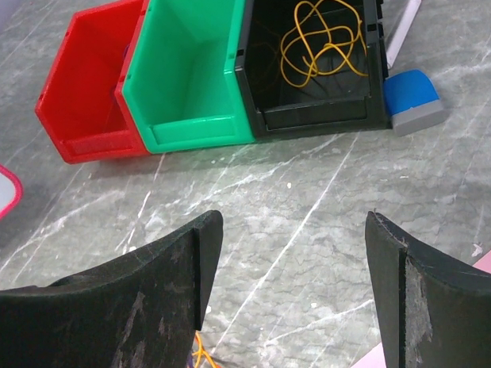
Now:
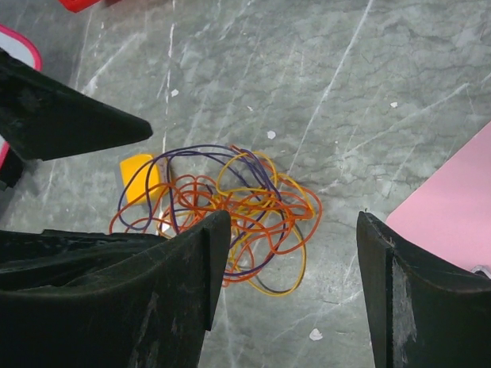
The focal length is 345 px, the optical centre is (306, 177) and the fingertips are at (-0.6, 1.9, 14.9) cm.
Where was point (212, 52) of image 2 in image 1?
[175, 223]
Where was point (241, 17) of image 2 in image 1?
[206, 201]
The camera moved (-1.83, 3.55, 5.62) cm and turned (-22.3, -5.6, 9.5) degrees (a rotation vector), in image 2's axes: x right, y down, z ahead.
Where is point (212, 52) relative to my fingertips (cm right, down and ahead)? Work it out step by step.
Same point in image 1: (175, 223)
Lens distortion: small
Corrected for the turn = (175, 223) rotated by (22.3, 5.6, -9.5) degrees = (209, 106)
Shift in y = 106 - 52 = 54 px
Pixels from centre = 106 - 177 = -71 px
Depth = (focal length × move down - pixels from centre × move ahead) / shift = (345 × 3.55 - (-71) × 5.62) / 54 = (1224.75 - (-399.02)) / 54 = 1623.77 / 54 = 30.1 cm
Right of the camera = (x - centre x) × depth / focal length = (212 - 306) × 30.1 / 345 = -8.2 cm
Down from the camera = (y - centre y) × depth / focal length = (52 - 177) × 30.1 / 345 = -10.9 cm
Offset = (right, down, depth) - fingertips = (-8.2, -10.9, 30.1) - (-0.6, 1.9, 14.9) = (-7.6, -12.8, 15.2) cm
Is that point where the fingertips would close? no
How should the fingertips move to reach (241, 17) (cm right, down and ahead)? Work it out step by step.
Same point in image 1: (206, 201)
Lens distortion: small
Corrected for the turn = (206, 201) rotated by (22.3, 5.6, -9.5) degrees = (233, 79)
Shift in y = 79 - 17 = 62 px
Pixels from centre = 79 - 177 = -98 px
Depth = (focal length × move down - pixels from centre × move ahead) / shift = (345 × 3.55 - (-98) × 5.62) / 62 = (1224.75 - (-550.76)) / 62 = 1775.51 / 62 = 28.6 cm
Right of the camera = (x - centre x) × depth / focal length = (241 - 306) × 28.6 / 345 = -5.4 cm
Down from the camera = (y - centre y) × depth / focal length = (17 - 177) × 28.6 / 345 = -13.3 cm
Offset = (right, down, depth) - fingertips = (-5.4, -13.3, 28.6) - (-0.6, 1.9, 14.9) = (-4.8, -15.2, 13.7) cm
Is that point where the fingertips would close? no
